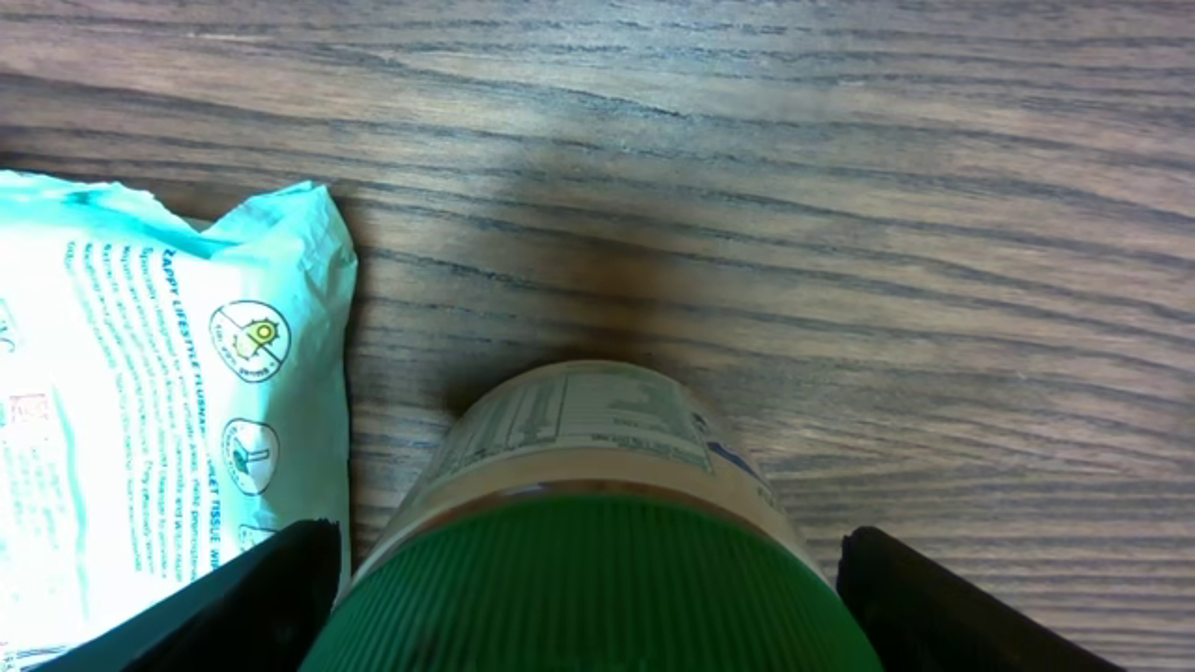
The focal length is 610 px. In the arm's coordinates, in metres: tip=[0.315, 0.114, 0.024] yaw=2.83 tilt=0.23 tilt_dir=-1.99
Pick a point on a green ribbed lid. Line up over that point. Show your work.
Green ribbed lid: pixel (598, 579)
Going straight down, the gripper lands at: (588, 470)
Offset right in the image ≈ 0.000 m
Offset up in the image ≈ 0.016 m (measured parallel to the ground, though from here the point appears below the landing spot)
Image right, in the arm's axes = (cos(yaw), sin(yaw)) = (cos(2.83), sin(2.83)) = (-0.952, 0.307)
Image up, in the arm's axes = (-sin(yaw), cos(yaw)) = (-0.307, -0.952)
Move = offset right · image right + offset up · image up = 0.000 · (-0.952, 0.307) + 0.016 · (-0.307, -0.952) = (-0.005, -0.015) m
Target = tip + move = (0.315, 0.114) + (-0.005, -0.015) = (0.310, 0.099) m
Distance to move = √((-0.005)² + (-0.015)²) = 0.016 m
Lined up before the move (within 0.02 m)? 0.016 < 0.02, so yes
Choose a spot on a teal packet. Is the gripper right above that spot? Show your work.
Teal packet: pixel (152, 374)
Going straight down, the gripper lands at: (588, 470)
Offset right in the image ≈ -0.072 m
Offset up in the image ≈ 0.026 m
Image right, in the arm's axes = (cos(yaw), sin(yaw)) = (cos(2.83), sin(2.83)) = (-0.952, 0.307)
Image up, in the arm's axes = (-sin(yaw), cos(yaw)) = (-0.307, -0.952)
Move = offset right · image right + offset up · image up = -0.072 · (-0.952, 0.307) + 0.026 · (-0.307, -0.952) = (0.061, -0.047) m
Target = tip + move = (0.315, 0.114) + (0.061, -0.047) = (0.376, 0.067) m
Distance to move = √(0.061² + (-0.047)²) = 0.077 m
Lined up (within 0.02 m)? 0.077 ≥ 0.02, so no
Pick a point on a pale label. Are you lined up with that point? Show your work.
Pale label: pixel (581, 420)
Going straight down, the gripper lands at: (588, 470)
Offset right in the image ≈ -0.002 m
Offset up in the image ≈ 0.022 m
Image right, in the arm's axes = (cos(yaw), sin(yaw)) = (cos(2.83), sin(2.83)) = (-0.952, 0.307)
Image up, in the arm's axes = (-sin(yaw), cos(yaw)) = (-0.307, -0.952)
Move = offset right · image right + offset up · image up = -0.002 · (-0.952, 0.307) + 0.022 · (-0.307, -0.952) = (-0.005, -0.022) m
Target = tip + move = (0.315, 0.114) + (-0.005, -0.022) = (0.310, 0.092) m
Distance to move = √((-0.005)² + (-0.022)²) = 0.023 m
Lined up (within 0.02 m)? 0.023 ≥ 0.02, so no
